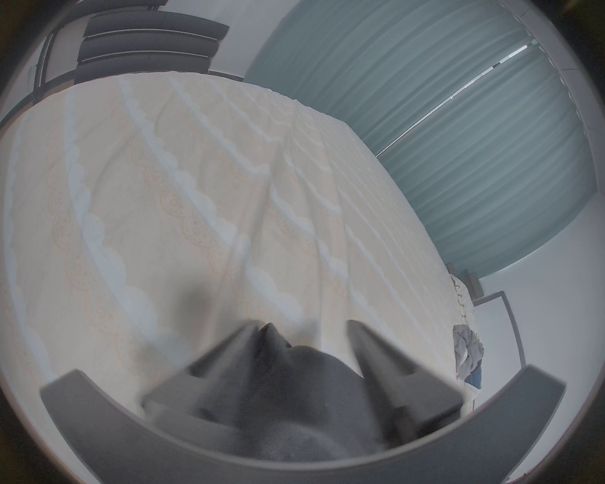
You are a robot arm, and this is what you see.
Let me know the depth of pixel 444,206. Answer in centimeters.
112.2 cm.
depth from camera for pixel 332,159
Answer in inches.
13.3 in.
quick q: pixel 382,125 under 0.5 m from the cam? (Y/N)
N.
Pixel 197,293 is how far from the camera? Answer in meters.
0.082 m.
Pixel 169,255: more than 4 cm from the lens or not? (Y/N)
Y.
